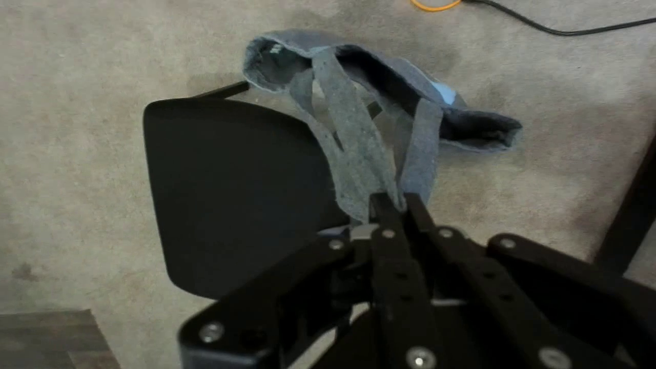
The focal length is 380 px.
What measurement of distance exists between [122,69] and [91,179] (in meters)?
0.47

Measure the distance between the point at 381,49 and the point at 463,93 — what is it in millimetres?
256

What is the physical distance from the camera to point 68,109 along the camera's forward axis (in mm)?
1367

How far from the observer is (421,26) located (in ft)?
3.27

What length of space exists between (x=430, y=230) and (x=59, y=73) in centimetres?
159.7

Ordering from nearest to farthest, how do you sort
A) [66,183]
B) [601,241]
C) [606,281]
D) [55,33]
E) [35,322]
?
[606,281] < [601,241] < [55,33] < [66,183] < [35,322]

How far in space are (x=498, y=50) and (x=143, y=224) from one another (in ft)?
4.50

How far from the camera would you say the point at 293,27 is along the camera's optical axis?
1.08 meters

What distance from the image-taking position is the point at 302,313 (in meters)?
0.11

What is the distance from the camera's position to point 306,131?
2.339ft

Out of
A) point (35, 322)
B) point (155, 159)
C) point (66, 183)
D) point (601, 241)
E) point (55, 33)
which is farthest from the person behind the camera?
point (35, 322)

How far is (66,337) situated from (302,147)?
1.90 metres

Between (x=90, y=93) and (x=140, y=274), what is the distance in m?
0.75

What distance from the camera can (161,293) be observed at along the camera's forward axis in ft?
5.21

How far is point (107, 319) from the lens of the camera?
5.688 ft

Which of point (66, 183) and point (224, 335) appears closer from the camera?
point (224, 335)

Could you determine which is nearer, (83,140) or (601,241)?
(601,241)

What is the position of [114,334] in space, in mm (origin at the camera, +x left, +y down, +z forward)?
(1017, 704, 1767)

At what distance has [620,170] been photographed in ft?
3.30

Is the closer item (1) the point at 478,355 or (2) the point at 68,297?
(1) the point at 478,355

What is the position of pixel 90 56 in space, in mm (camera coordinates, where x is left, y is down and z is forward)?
(810, -435, 1268)

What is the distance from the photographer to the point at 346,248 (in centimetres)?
12.0

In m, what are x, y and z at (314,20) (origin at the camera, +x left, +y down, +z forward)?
(0.045, -0.464, 1.055)
